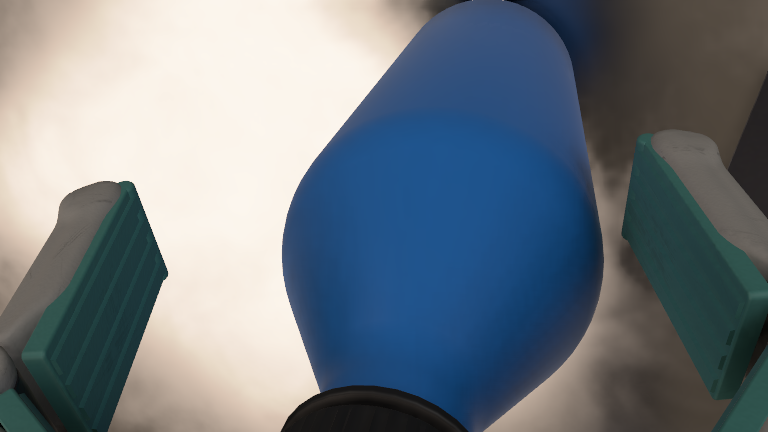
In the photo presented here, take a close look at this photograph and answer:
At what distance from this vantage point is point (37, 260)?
0.113m

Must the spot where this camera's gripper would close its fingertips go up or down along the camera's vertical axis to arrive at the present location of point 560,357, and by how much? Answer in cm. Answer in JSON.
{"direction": "down", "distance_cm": 2.9}

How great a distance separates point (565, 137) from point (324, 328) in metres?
0.070

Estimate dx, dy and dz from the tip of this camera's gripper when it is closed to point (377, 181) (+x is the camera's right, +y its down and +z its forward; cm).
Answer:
(-0.2, -0.4, -1.8)

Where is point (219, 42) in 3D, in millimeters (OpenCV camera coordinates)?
(-71, -75, 290)

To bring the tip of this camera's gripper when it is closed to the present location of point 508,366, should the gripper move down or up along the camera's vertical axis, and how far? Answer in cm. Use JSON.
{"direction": "down", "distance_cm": 2.6}

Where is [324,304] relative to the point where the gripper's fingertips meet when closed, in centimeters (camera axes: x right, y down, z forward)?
(-1.1, 1.7, -2.5)

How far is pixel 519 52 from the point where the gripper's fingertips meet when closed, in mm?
72

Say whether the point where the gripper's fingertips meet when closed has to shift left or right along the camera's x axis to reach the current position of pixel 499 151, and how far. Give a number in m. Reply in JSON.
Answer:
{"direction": "right", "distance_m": 0.020}

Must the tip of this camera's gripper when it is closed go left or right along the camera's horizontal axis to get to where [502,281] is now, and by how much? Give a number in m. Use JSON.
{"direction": "right", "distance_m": 0.018}

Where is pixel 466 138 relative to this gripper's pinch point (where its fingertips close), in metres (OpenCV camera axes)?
(0.014, -0.012, -0.015)

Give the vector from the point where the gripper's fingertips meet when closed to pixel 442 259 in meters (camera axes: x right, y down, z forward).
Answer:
(0.009, 0.009, -0.030)

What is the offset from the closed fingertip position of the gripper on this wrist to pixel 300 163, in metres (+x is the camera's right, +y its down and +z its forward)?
(-0.039, -0.022, 0.169)

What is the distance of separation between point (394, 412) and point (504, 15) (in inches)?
6.70

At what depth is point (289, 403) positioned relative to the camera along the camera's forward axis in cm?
36.8

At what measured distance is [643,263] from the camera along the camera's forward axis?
0.424 feet

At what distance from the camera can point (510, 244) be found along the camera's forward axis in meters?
0.112

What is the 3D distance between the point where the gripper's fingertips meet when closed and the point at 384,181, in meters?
0.019

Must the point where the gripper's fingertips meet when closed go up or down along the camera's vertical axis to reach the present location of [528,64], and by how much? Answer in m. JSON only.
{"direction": "up", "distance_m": 0.037}

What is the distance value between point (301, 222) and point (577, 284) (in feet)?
0.172
